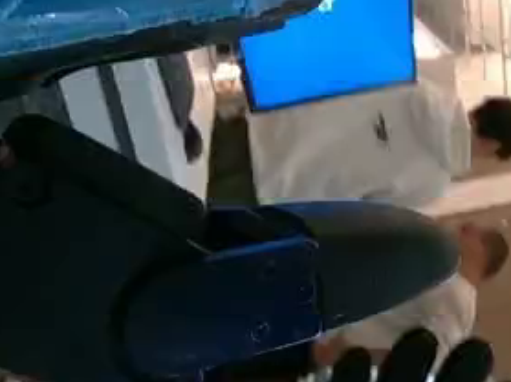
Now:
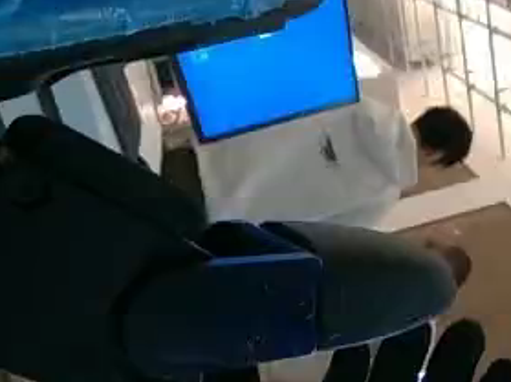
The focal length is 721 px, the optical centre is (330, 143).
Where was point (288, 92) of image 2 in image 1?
[343, 69]
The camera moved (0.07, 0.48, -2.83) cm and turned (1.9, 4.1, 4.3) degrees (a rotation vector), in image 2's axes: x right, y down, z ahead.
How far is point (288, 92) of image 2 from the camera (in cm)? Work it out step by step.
Match in image 1: (343, 69)
Lens distortion: small
Without the rotation = (343, 69) rotated by (-1.9, -4.1, -4.3) degrees = (287, 94)
Shift in y = 94 - 92 = 2 px, too small to triangulate
Estimated depth: about 141.6 cm
